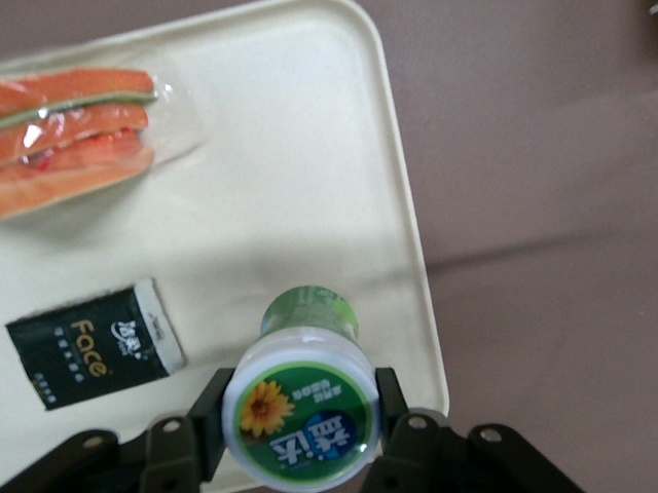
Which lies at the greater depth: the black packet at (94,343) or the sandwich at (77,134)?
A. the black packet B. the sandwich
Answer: A.
